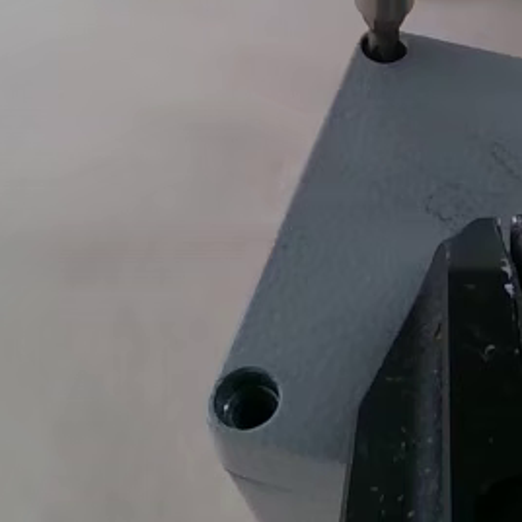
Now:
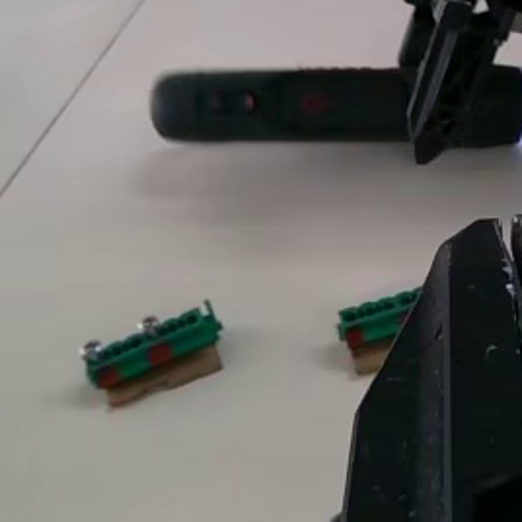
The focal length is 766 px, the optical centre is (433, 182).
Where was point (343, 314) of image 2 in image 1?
out of view
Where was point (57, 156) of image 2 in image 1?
out of view
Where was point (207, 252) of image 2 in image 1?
out of view
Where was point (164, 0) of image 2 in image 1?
out of view
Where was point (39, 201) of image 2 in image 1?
out of view
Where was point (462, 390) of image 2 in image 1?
on the gripper
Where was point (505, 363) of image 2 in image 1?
on the gripper
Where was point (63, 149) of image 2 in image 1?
out of view
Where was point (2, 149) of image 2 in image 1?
out of view
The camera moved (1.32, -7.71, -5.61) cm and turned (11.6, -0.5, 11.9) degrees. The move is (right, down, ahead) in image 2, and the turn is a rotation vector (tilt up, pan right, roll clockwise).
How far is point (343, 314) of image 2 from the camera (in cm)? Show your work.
In image 1: out of view, so can't triangulate
Depth ≈ 27.5 cm
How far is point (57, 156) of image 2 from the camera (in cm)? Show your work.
In image 1: out of view, so can't triangulate
Depth ≈ 38.2 cm
